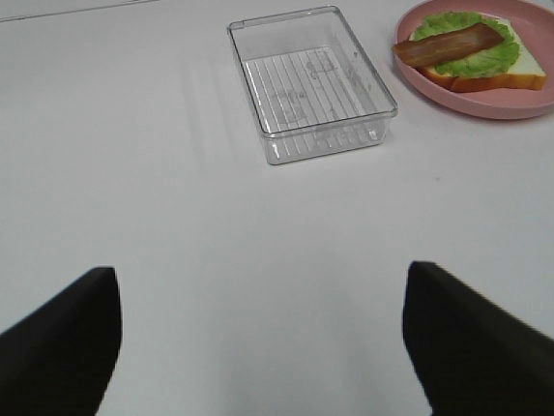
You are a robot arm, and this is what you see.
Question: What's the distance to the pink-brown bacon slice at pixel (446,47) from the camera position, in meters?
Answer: ~0.531 meters.

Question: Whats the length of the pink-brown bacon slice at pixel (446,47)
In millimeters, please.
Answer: ~119 millimeters.

